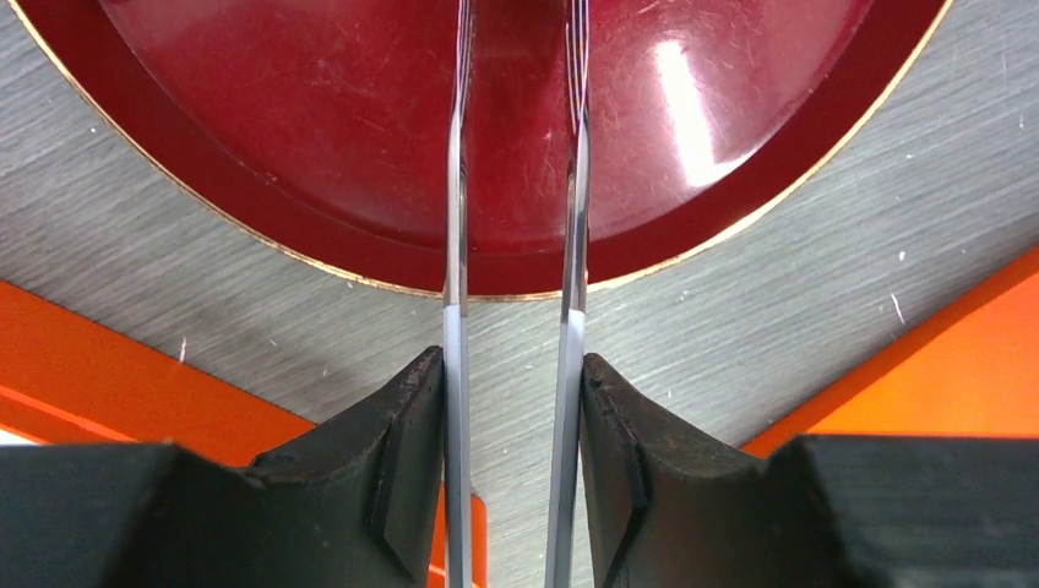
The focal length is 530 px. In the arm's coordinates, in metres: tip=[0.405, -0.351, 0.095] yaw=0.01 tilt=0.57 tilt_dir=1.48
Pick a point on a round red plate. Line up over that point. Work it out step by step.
Round red plate: at (279, 97)
Going straight down, the gripper lands at: (504, 309)
Offset right in the image ≈ -0.077 m
Offset up in the image ≈ 0.073 m
Image right, in the arm's axes = (cos(yaw), sin(yaw)) = (cos(0.01), sin(0.01)) = (1.000, 0.010)
Image up, in the arm's axes = (-sin(yaw), cos(yaw)) = (-0.010, 1.000)
Move = offset right × image right + offset up × image up = -0.077 × (1.000, 0.010) + 0.073 × (-0.010, 1.000) = (-0.078, 0.072) m
Target = tip + move = (0.405, -0.351) + (-0.078, 0.072) = (0.327, -0.279) m
Length of the move = √((-0.078)² + 0.072²) = 0.106 m
Lined up before the move (within 0.02 m)? 0.106 ≥ 0.02, so no
